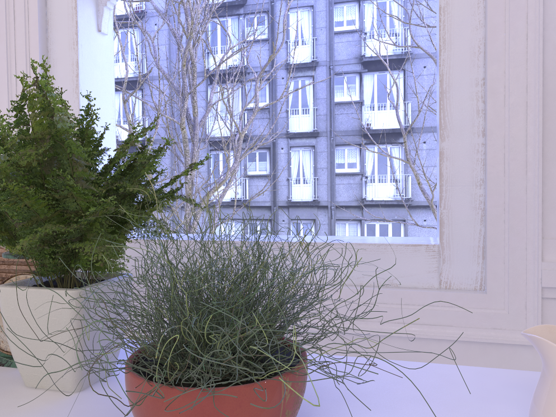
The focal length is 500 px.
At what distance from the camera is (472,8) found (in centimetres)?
117

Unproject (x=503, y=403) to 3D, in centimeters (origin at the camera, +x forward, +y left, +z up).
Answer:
(75, -34, -29)

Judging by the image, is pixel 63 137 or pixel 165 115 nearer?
pixel 63 137

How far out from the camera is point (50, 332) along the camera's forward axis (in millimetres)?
785

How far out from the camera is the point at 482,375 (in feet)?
2.81

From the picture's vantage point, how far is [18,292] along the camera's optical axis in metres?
0.79

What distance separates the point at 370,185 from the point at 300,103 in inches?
39.6

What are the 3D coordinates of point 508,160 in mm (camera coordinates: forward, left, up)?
(1123, -523, 109)

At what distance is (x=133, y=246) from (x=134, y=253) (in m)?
0.02

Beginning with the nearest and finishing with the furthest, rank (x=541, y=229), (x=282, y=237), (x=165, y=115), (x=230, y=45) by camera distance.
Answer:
(x=541, y=229) < (x=282, y=237) < (x=165, y=115) < (x=230, y=45)

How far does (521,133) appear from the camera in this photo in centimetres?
111

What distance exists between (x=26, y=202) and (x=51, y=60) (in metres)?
0.95

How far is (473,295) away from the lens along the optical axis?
1.16 meters

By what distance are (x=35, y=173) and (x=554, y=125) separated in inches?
41.4

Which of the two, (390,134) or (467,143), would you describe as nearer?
(467,143)

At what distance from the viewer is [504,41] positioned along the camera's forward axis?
112cm

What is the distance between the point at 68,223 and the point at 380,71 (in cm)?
406

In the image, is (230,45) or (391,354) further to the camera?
(230,45)

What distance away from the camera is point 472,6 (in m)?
1.17

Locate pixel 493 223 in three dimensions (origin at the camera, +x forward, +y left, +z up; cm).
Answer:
(114, -50, -3)

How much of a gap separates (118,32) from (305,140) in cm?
241

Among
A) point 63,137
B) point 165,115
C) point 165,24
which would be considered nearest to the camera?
point 63,137

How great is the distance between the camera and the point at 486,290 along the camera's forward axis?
1162 millimetres
